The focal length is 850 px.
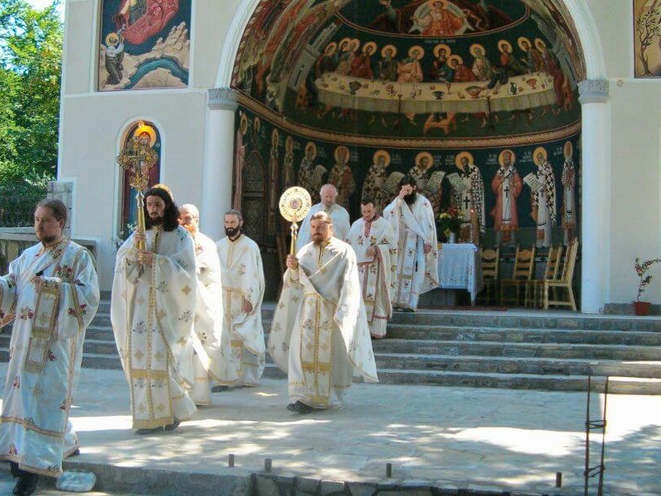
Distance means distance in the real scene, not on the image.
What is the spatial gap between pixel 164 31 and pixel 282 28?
6.65 feet

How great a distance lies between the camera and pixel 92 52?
47.1 feet

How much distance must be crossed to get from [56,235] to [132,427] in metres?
1.88

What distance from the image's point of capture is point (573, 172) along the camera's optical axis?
637 inches

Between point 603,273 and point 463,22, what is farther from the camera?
point 463,22

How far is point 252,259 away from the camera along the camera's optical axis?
30.9 ft

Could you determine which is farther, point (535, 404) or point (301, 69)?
point (301, 69)

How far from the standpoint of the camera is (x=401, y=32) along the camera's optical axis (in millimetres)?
17369

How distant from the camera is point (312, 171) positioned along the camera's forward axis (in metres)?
17.2

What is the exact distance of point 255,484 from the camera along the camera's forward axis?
5.31 metres

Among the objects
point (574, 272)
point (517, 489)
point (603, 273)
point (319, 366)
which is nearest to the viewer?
point (517, 489)

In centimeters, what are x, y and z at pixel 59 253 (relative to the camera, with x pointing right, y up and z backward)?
(-178, -4, -554)

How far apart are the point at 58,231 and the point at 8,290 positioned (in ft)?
1.66

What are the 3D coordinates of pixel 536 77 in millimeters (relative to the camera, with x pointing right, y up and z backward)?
(4039, 3346, -16846)

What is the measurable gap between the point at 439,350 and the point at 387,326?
863 millimetres

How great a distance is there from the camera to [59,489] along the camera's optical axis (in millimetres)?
5434

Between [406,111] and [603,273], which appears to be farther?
[406,111]

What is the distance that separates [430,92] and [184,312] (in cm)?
1228

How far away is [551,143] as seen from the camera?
16887mm

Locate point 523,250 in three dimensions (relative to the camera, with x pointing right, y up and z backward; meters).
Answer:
(3.83, -0.04, -17.06)

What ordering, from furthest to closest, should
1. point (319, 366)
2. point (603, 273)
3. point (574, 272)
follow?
point (574, 272) → point (603, 273) → point (319, 366)

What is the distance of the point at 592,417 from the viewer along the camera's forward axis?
767cm

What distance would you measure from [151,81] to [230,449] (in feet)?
30.4
